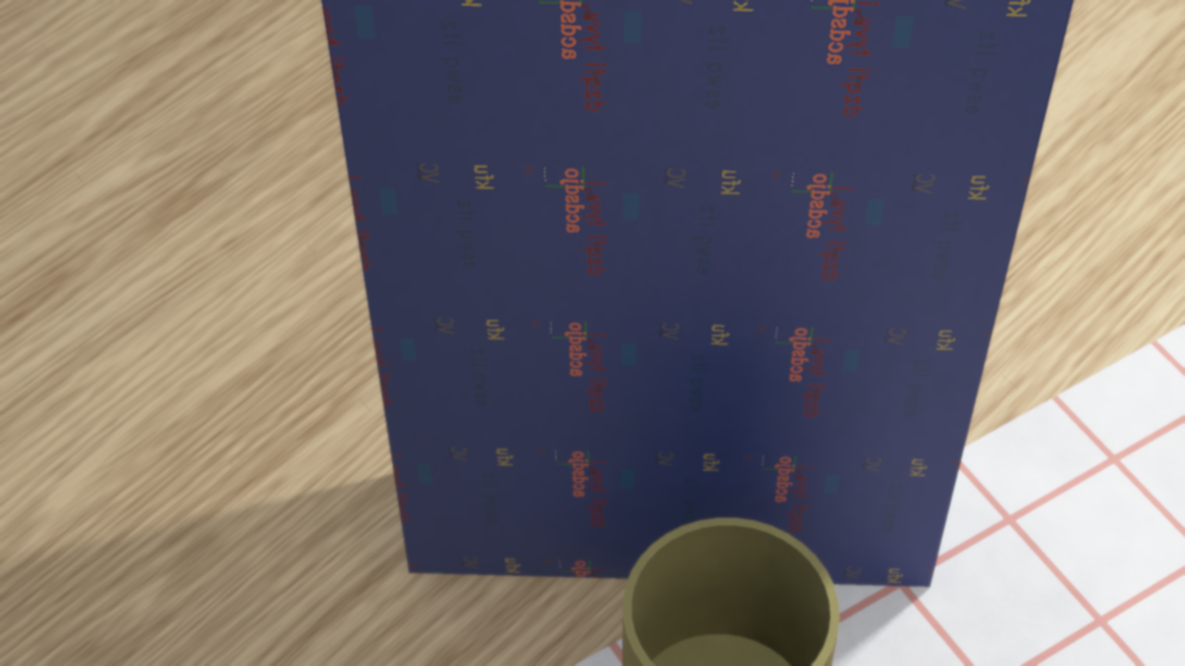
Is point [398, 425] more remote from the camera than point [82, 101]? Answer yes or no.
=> no
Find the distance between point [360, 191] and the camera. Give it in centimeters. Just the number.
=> 59.2
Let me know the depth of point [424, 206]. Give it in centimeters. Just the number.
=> 59.7
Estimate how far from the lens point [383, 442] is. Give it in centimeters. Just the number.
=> 80.6
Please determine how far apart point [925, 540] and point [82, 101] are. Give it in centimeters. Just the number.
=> 45.0
